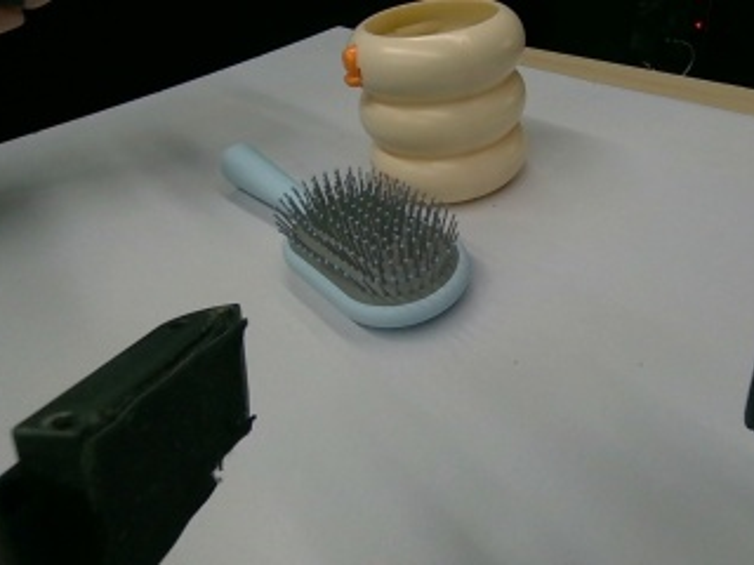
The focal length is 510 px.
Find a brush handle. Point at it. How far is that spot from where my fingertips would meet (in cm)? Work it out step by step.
Where the fingertips would meet: at (485, 312), depth ≈ 11.2 cm
Brush handle: at (253, 173), depth ≈ 33.6 cm
Forward = object depth - fingertip depth = 33.6 - 11.2 = 22.4 cm
Right of the fingertips ≈ -13.5 cm
Down from the fingertips ≈ -7.9 cm
Distance = sqrt(forward^2 + right^2 + down^2) = sqrt(22.4^2 + (-13.5)^2 + (-7.9)^2) = 27.3 cm
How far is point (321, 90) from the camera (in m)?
0.507
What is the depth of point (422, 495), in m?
0.181
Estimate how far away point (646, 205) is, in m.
0.295
